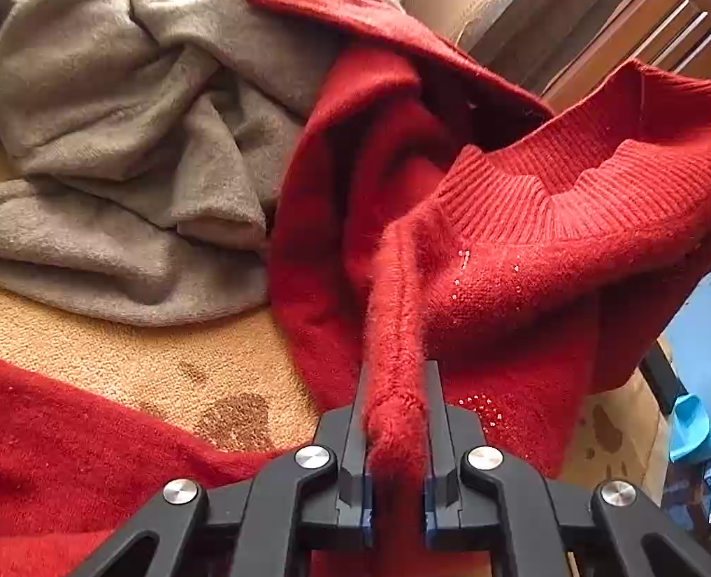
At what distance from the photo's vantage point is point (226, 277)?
0.613 ft

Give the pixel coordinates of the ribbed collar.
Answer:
(542, 195)

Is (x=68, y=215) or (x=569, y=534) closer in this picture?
(x=569, y=534)

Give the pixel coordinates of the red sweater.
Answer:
[500,244]

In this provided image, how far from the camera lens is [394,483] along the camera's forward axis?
8.2 centimetres

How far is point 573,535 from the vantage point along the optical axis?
2.42 inches

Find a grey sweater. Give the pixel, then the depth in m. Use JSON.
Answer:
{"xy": [115, 133], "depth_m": 0.167}

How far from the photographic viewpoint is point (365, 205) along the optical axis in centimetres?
17.4

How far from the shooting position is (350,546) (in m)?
0.07

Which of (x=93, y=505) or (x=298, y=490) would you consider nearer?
(x=298, y=490)

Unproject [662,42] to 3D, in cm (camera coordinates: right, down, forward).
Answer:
(110.7, -89.7, 108.3)

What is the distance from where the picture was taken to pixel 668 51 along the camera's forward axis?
3.583 feet

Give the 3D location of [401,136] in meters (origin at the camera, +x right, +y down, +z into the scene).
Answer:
(0.019, -0.064, 0.172)

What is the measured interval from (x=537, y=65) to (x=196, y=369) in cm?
100.4

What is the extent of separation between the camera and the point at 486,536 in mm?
66

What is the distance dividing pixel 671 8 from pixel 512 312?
174.5 centimetres

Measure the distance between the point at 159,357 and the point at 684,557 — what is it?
0.17m

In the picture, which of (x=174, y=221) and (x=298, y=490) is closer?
(x=298, y=490)

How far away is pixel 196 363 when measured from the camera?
0.539 feet

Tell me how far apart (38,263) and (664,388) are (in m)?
0.46

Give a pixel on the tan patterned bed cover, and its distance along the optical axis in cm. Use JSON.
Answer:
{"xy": [45, 328], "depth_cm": 13.8}
